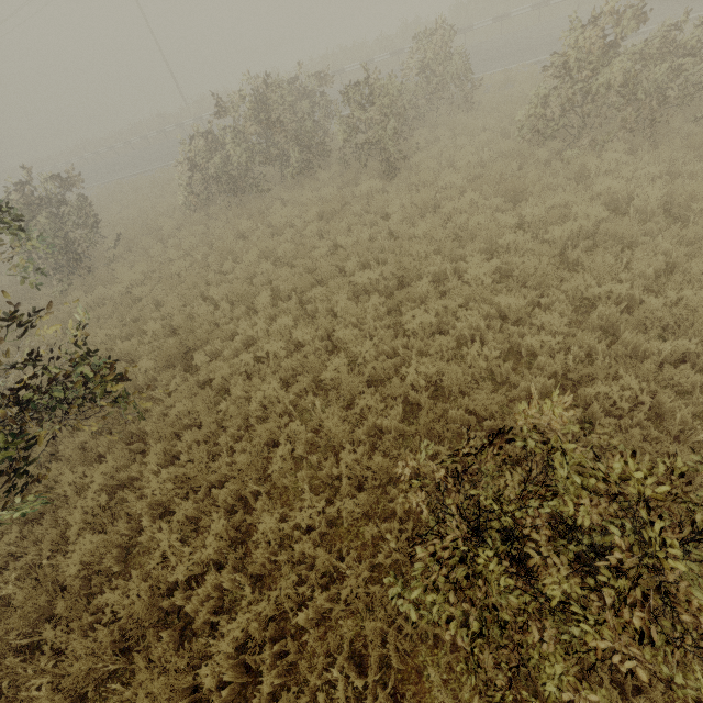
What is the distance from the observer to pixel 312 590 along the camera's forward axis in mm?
4484

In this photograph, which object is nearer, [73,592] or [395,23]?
[73,592]

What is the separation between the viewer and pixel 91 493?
19.1 feet

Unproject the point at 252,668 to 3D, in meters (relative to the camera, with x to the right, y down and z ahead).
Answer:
(-1.17, 3.72, 4.12)

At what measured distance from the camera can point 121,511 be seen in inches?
224

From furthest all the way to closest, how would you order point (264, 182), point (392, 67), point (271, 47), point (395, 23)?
point (271, 47), point (395, 23), point (392, 67), point (264, 182)

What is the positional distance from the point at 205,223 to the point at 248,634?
1352cm

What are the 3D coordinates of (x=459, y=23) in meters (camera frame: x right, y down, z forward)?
(7.32, -22.17, 23.77)

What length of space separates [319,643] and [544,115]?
41.2 feet

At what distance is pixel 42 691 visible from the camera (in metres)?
4.09

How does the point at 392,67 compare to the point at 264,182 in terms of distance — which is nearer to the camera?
the point at 264,182

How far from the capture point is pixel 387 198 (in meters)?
10.3

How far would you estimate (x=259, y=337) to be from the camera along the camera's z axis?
7.55m

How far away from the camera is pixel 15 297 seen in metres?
13.5

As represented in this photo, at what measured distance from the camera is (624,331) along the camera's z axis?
5.46 m

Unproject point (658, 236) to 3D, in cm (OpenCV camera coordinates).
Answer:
(591, -221, 677)

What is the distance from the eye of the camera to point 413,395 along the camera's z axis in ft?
19.0

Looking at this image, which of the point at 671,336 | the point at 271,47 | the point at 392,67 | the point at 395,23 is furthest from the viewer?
the point at 271,47

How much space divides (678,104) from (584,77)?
2.38m

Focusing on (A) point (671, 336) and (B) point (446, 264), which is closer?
(A) point (671, 336)
